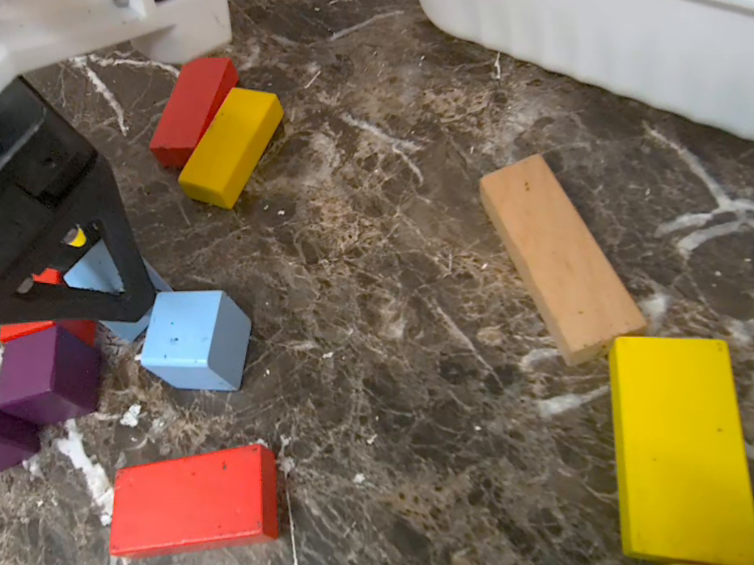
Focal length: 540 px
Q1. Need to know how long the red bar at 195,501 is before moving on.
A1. 6.3 cm

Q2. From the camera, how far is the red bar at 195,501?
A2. 19.4 cm

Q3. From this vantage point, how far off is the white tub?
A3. 19.3 cm

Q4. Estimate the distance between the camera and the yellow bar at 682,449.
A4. 15.5 cm

